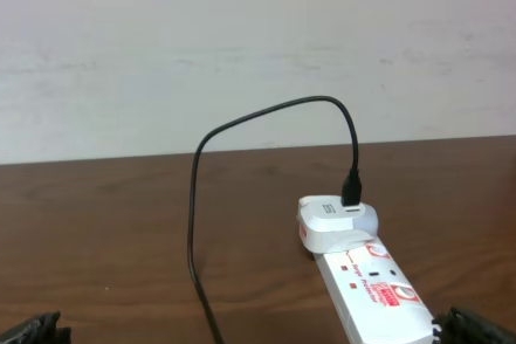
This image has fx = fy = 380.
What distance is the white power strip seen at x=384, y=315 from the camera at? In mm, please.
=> 279 mm.
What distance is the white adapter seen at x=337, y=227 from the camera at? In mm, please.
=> 334 mm.
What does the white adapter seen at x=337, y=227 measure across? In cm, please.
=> 6.8 cm.
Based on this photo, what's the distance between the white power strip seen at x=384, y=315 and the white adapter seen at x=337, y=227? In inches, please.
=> 3.4 in.
